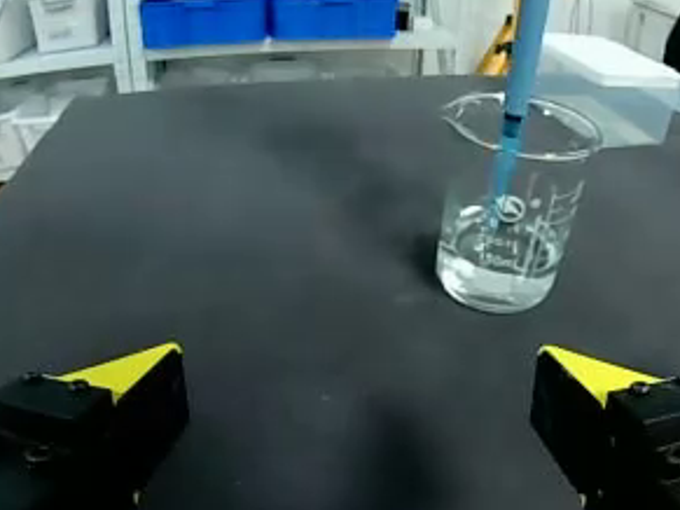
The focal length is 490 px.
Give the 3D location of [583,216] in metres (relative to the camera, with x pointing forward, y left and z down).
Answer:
(0.278, -0.149, -0.020)

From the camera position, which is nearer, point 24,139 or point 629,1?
point 24,139

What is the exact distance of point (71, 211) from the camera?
0.27m

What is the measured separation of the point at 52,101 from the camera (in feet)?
5.16

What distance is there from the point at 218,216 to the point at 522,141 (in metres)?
0.17

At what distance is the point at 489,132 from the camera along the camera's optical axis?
0.19 metres

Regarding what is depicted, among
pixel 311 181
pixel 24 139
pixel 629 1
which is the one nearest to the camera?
pixel 311 181

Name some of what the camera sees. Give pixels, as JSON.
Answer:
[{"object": "beaker", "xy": [515, 202]}]

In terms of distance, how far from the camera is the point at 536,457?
15.6 cm

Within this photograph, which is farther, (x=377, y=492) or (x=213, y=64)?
(x=213, y=64)

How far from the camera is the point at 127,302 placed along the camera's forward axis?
0.21 metres

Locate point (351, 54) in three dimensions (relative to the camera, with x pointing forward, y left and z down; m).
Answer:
(1.879, -0.043, -0.803)

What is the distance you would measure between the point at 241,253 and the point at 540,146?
15.2 cm

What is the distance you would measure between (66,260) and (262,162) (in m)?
0.15

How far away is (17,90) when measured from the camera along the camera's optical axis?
161.1cm

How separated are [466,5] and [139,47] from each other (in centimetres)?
115.3

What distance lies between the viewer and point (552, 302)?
0.22 m

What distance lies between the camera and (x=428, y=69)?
1944 millimetres
